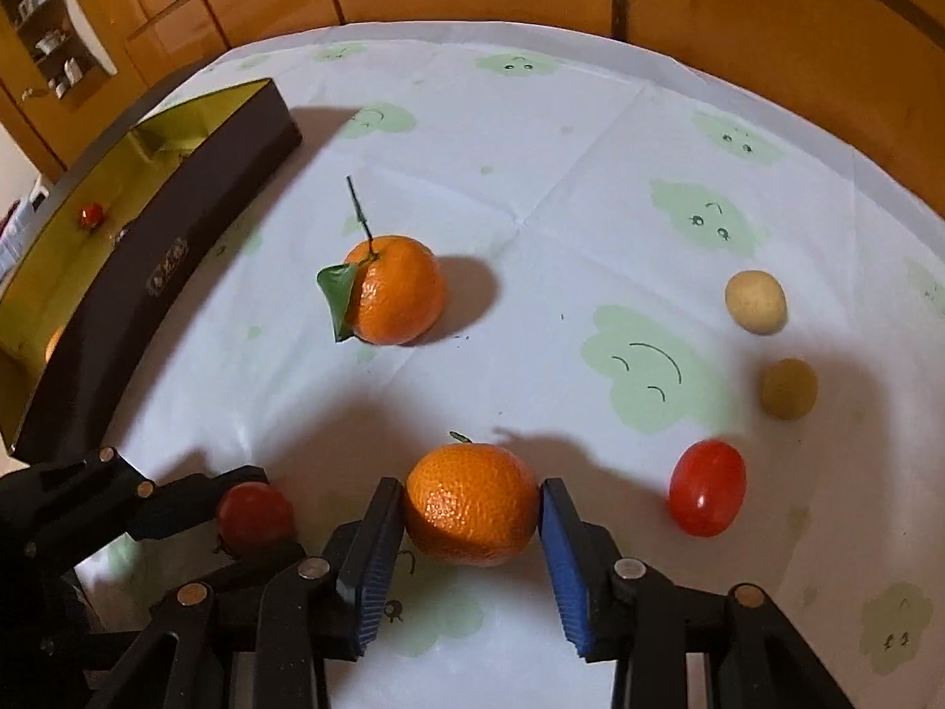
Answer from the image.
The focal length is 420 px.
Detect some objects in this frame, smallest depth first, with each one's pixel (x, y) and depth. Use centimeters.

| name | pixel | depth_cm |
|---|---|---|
| small beige round fruit | [789, 387] | 12.2 |
| small beige round fruit | [755, 300] | 13.5 |

